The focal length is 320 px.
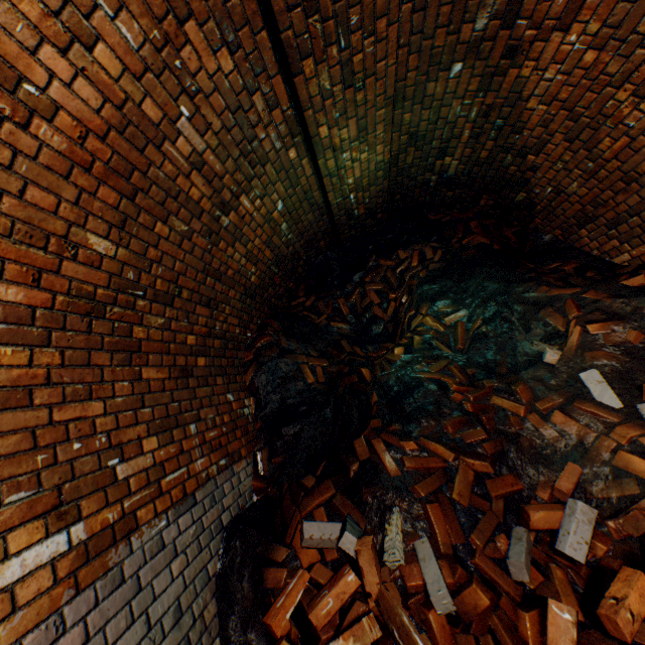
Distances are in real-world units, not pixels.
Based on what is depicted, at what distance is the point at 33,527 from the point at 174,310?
1.57 metres

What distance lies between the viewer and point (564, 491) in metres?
2.15

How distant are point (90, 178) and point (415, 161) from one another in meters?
3.50

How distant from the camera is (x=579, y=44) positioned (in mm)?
2355

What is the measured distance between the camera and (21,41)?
4.18ft

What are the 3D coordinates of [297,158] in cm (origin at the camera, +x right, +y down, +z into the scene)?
(-24, -161, 318)

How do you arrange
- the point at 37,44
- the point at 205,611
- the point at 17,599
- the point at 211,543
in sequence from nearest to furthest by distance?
1. the point at 17,599
2. the point at 37,44
3. the point at 205,611
4. the point at 211,543

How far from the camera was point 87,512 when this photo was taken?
5.11 feet

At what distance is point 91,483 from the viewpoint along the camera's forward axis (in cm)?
163

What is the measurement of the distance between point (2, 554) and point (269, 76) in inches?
116

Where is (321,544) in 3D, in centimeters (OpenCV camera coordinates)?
(0, 141, 204)

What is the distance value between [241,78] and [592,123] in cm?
299

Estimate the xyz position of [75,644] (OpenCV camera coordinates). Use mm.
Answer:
(-1008, 1312, 1314)

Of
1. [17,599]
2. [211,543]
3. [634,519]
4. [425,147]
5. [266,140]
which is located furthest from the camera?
[425,147]

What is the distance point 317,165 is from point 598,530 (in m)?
3.64

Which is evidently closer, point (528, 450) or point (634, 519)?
point (634, 519)

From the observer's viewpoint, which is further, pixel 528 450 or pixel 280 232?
pixel 280 232

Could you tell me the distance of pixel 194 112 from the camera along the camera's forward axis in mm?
2082

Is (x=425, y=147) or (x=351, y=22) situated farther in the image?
(x=425, y=147)

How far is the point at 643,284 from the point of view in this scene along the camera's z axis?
263 centimetres

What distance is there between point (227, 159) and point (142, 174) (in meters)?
0.77

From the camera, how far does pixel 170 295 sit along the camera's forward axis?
2.52 m

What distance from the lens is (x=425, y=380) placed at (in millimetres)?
3014
